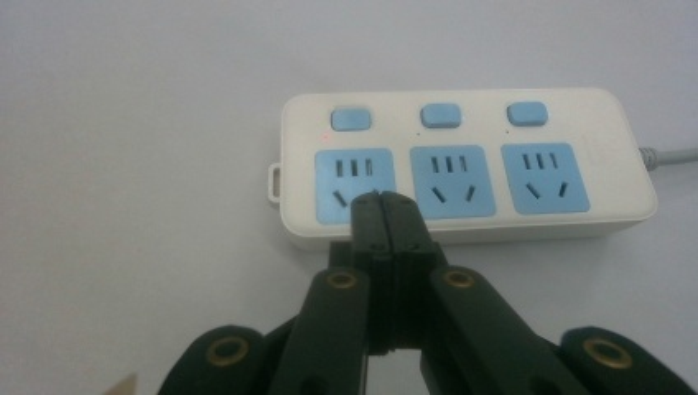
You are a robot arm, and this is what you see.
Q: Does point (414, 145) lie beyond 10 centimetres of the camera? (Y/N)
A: Y
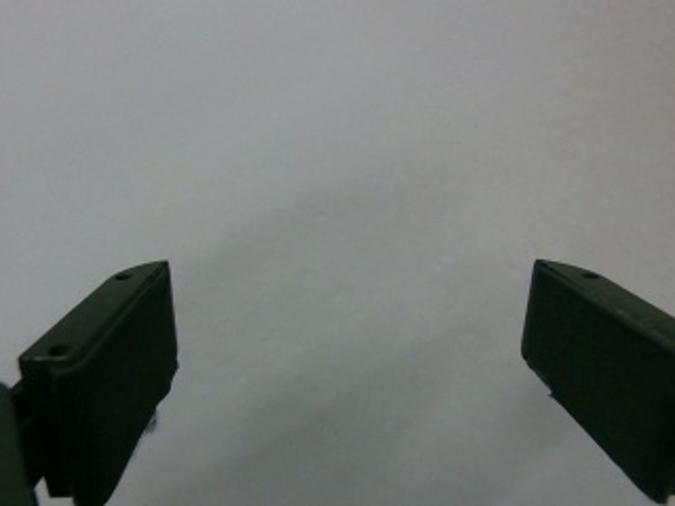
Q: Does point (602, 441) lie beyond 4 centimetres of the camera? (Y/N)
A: Y
